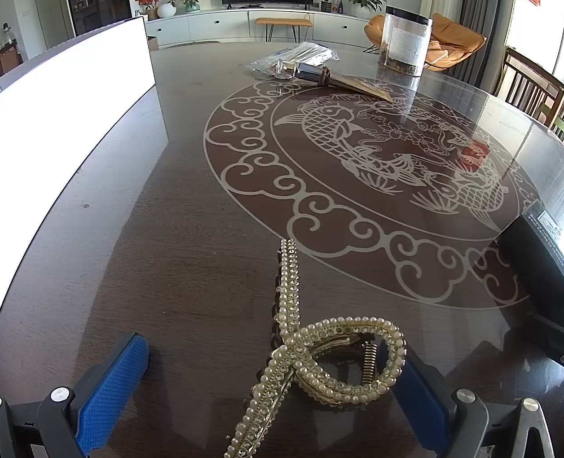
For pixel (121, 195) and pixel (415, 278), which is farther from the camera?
My answer is pixel (121, 195).
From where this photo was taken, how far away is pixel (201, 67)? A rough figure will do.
13 in or so.
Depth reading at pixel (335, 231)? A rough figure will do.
About 6 in.
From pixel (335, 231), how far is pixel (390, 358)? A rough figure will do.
Looks like 3 in.
